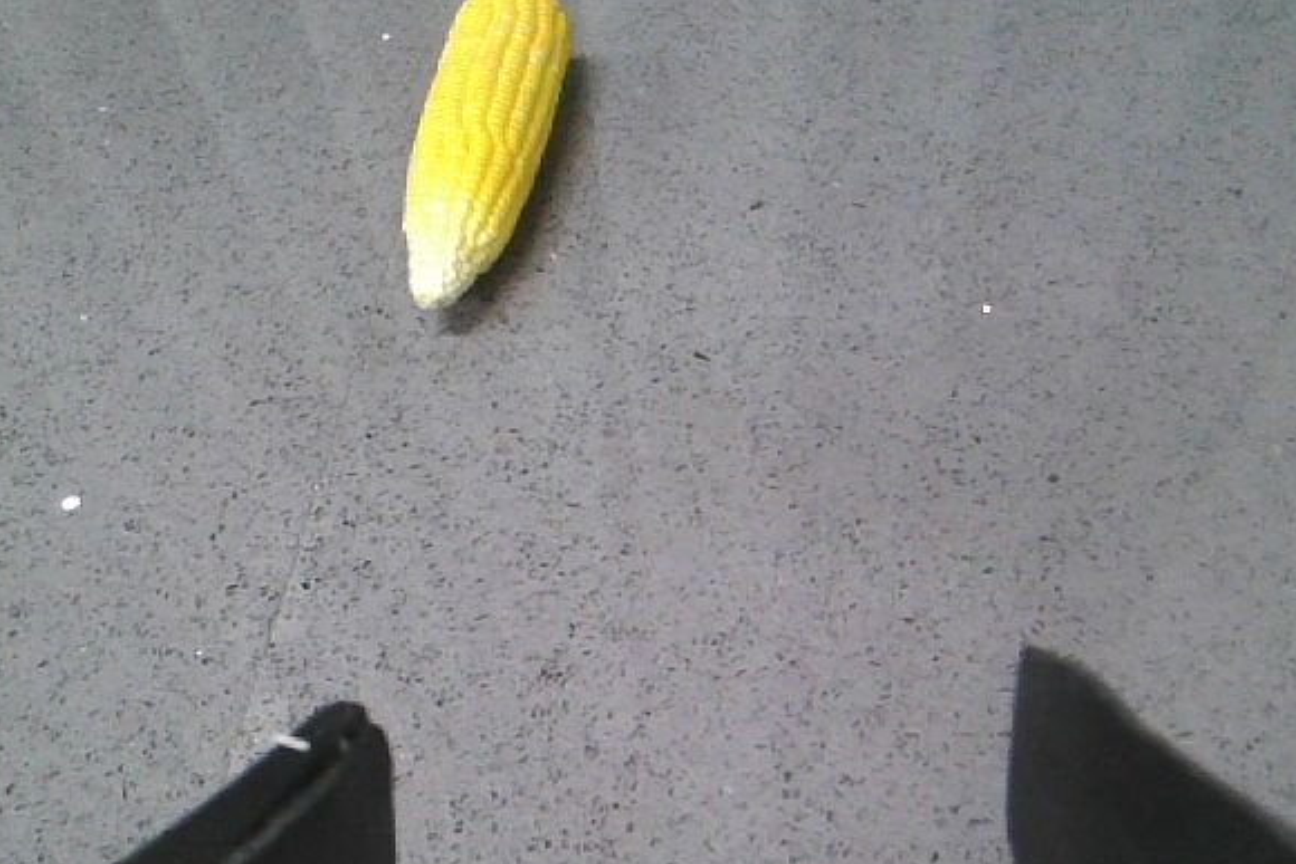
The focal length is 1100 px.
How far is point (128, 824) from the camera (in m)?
0.287
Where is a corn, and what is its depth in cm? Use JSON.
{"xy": [492, 101], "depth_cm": 42.4}
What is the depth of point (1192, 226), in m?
0.425
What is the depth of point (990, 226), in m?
0.429
